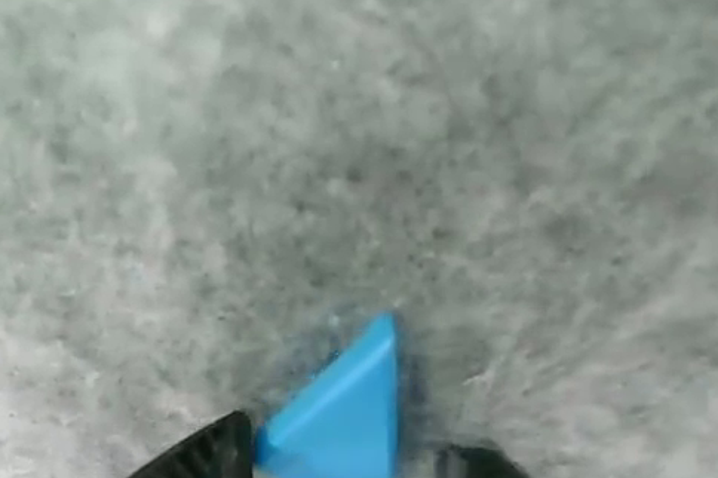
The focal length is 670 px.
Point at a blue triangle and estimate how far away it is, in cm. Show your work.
Position in the image: (338, 425)
Edges: (265, 424), (400, 428)
Size in the image = √((400 - 265)² + (428 - 424)²) = 135 px
Real size ≈ 2.2 cm
Depth = focal length × real size / size in the image = 670 × 2.2 / 135 = 10.9 cm
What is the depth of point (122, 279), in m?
0.104
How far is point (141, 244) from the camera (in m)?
0.100
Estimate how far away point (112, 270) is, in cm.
10.3
